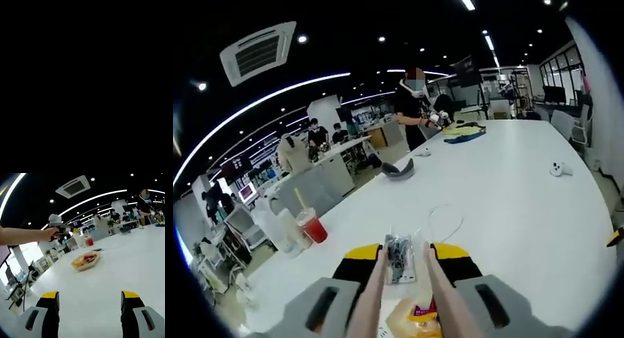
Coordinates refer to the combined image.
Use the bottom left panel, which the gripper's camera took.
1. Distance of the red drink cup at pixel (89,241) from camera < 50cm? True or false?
False
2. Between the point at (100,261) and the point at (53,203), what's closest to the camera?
The point at (100,261)
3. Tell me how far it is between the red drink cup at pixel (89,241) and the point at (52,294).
~89cm
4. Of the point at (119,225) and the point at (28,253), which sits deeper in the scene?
The point at (28,253)
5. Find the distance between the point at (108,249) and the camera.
~55cm
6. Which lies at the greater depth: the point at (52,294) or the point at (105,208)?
The point at (105,208)
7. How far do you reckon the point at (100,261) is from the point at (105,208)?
~626cm
